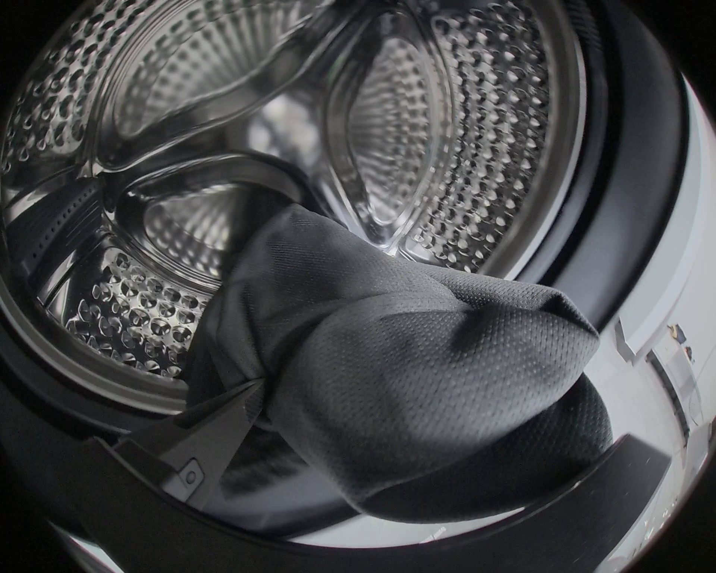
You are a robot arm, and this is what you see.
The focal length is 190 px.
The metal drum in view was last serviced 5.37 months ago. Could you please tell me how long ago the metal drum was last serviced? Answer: 5.37 months ago
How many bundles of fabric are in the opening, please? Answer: Just one
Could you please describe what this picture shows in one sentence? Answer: A dark grey piece of fabric hangs partly out of the open front of a machine with a shiny, dimpled metal drum, seen through a wide-angle lens.
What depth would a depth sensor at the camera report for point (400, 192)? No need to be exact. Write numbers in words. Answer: Three hundred twenty-eight millimetres
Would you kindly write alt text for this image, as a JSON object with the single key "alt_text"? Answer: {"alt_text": "Close-up wide-angle view of dark cloth at the mouth of a front-loading machine with a metal drum"}
